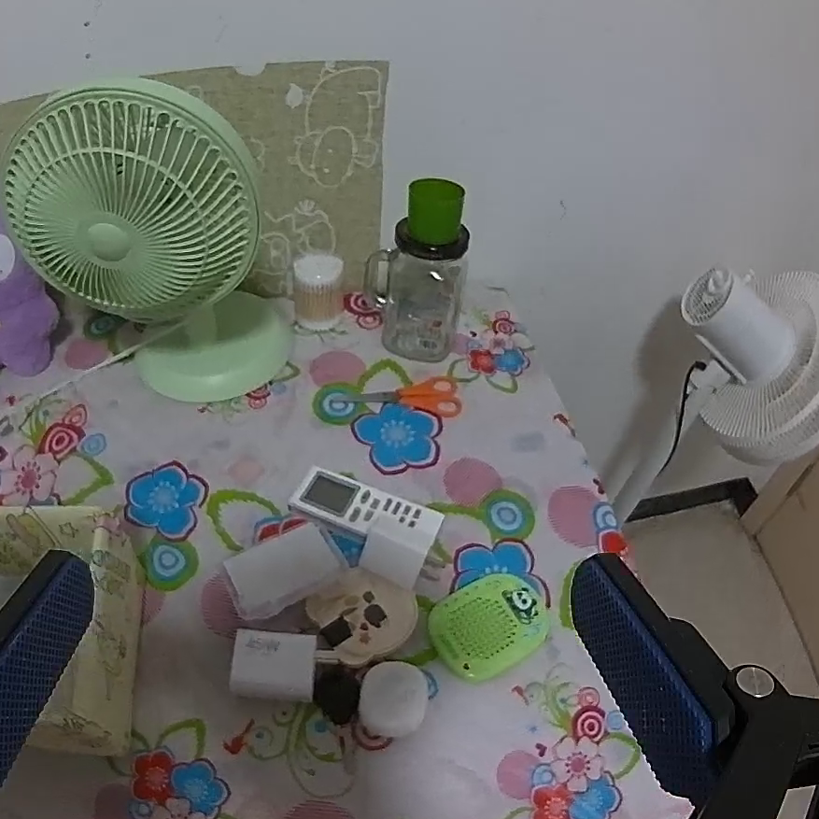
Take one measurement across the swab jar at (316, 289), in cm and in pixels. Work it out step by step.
Physical size ≈ 8.6 cm
Edges: (315, 330), (318, 252)
Apparent size = sqrt((318 - 315)^2 + (330 - 252)^2) = 78 px
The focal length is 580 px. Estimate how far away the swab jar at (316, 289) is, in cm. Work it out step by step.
Distance from the camera = focal length * physical size / apparent size = 580 * 8.6 / 78 = 63.9 cm
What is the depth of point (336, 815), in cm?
29.7
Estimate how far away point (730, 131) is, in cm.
57.0
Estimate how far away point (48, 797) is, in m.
0.29
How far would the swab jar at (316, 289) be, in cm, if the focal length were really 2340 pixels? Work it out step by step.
Distance from the camera = focal length * physical size / apparent size = 2340 * 8.6 / 78 = 258.0 cm
